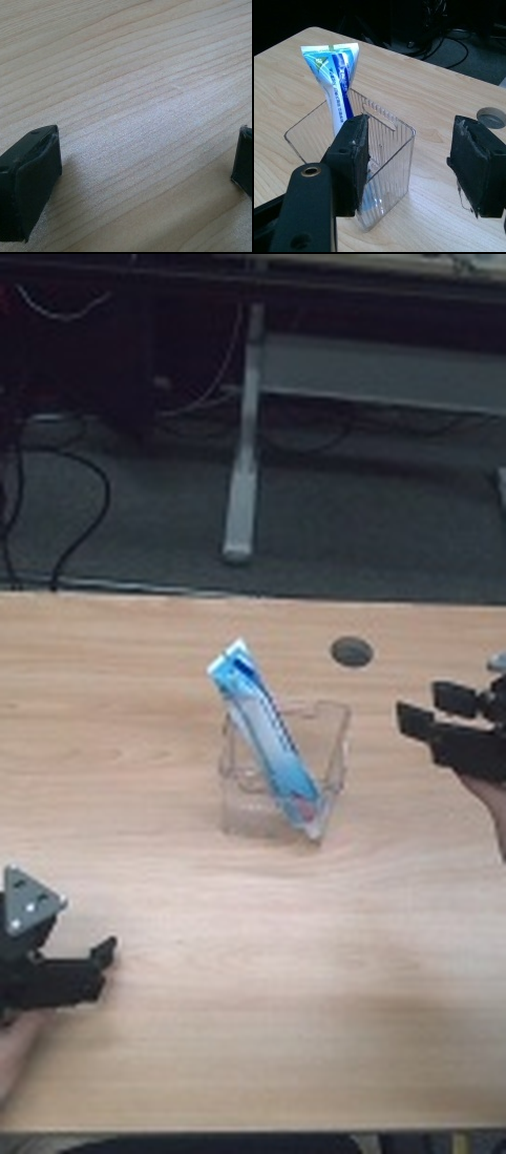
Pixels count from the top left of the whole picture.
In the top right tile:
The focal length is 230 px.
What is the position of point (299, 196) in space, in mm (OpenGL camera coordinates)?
(-21, -19, -61)

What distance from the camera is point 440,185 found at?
0.296 metres

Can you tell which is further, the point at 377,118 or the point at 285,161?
the point at 285,161

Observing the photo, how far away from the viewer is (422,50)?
1.659 m

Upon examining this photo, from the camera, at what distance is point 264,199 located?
0.310 meters

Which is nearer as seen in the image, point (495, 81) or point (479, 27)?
point (495, 81)

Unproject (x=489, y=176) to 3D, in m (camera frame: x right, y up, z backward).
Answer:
(0.036, -0.017, -0.073)

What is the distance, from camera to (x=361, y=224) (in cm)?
24.9

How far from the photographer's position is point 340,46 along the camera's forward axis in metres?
0.243

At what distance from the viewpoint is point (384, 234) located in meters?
0.263

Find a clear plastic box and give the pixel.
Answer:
(389,158)

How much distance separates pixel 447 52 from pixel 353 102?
154.8cm

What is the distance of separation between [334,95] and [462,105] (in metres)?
0.249

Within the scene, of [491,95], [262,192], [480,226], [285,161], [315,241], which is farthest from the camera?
[491,95]

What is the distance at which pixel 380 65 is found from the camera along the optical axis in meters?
0.495

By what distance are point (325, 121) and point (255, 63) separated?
0.381 metres

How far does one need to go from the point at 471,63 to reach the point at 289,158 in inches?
58.06

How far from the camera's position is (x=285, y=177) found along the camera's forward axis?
0.328 metres
